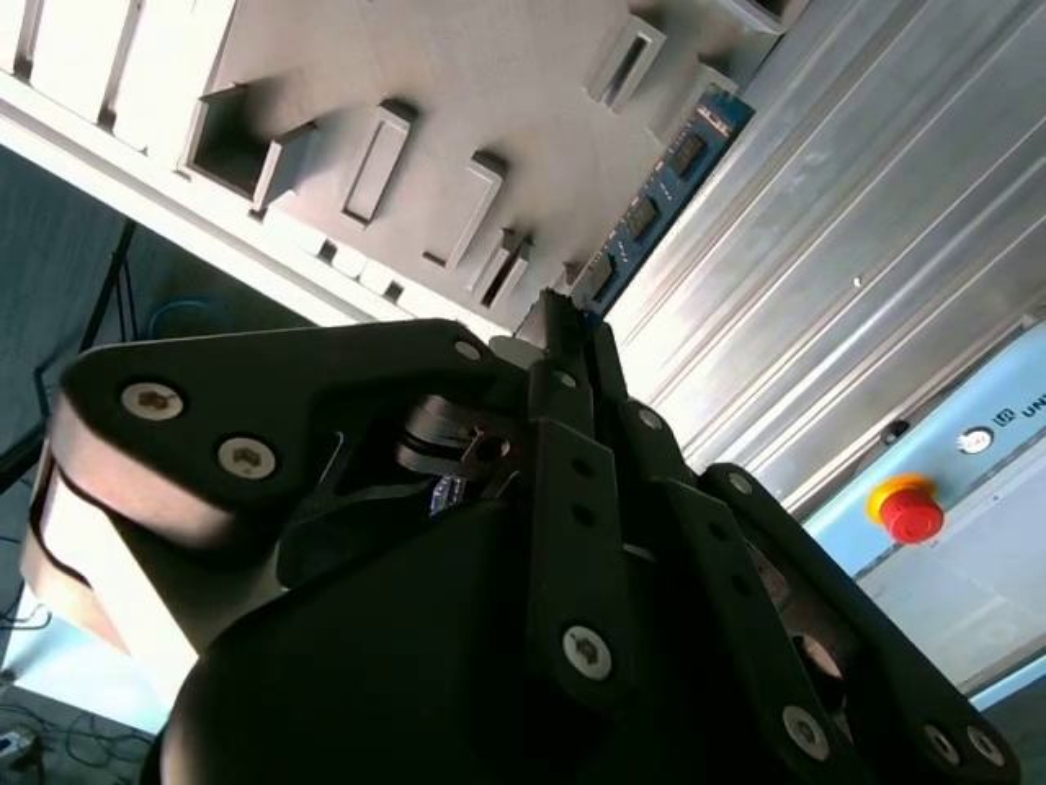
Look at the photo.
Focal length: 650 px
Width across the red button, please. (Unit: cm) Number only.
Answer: 3.3
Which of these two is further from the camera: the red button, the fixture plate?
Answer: red button
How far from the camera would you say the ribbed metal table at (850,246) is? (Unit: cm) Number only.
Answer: 32.1
